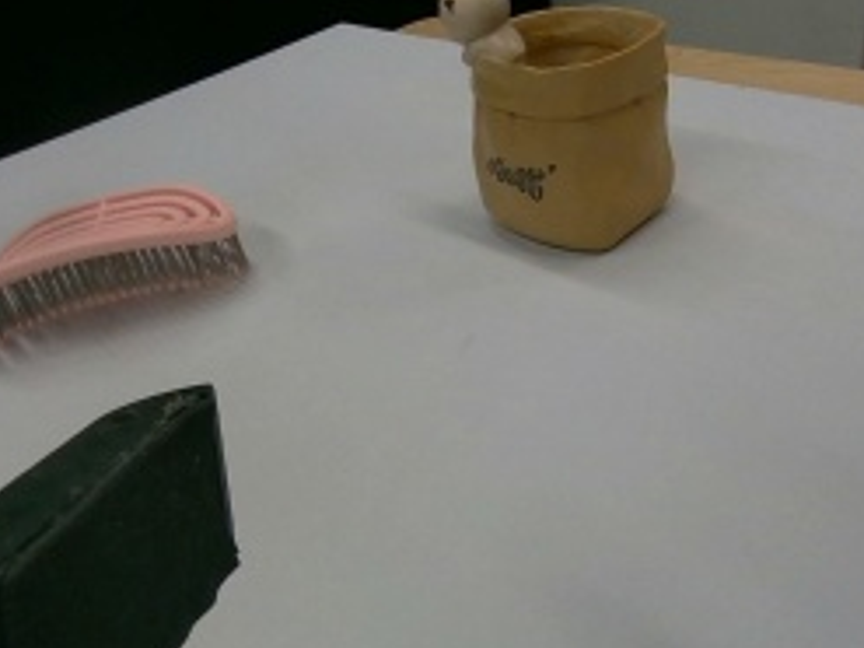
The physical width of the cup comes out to 7.7 cm.
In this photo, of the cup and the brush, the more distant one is the brush.
